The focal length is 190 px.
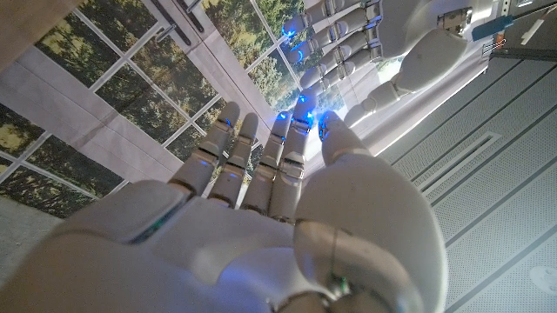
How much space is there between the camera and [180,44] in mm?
490

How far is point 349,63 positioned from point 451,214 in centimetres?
138.0

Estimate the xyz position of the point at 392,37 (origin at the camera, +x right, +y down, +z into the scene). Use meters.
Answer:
(0.121, -0.128, 0.214)

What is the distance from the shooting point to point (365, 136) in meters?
0.821

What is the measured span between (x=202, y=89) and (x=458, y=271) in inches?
55.51

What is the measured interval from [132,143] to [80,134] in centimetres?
11.1

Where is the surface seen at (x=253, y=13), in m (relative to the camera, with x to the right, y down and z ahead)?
(-0.074, -0.362, 0.509)

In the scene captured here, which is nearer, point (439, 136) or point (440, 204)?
point (440, 204)

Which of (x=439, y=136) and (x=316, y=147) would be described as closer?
(x=316, y=147)

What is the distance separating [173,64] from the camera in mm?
505

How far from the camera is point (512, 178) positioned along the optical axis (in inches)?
43.91

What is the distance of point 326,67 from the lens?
22.9 centimetres

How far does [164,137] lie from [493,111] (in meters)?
2.046

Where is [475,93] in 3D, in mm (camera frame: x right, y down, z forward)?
(1522, -509, 1532)

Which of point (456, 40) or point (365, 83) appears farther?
point (365, 83)

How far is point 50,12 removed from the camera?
35.9cm

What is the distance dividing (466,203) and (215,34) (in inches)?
60.01

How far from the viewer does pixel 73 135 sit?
0.507m

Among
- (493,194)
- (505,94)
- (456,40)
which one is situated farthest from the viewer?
(505,94)

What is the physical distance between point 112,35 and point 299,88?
0.488 metres

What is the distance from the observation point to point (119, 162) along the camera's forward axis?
0.574 metres

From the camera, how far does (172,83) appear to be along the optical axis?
20.65 inches

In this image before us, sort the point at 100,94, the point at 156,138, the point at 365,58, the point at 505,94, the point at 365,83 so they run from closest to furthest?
1. the point at 365,58
2. the point at 100,94
3. the point at 156,138
4. the point at 365,83
5. the point at 505,94
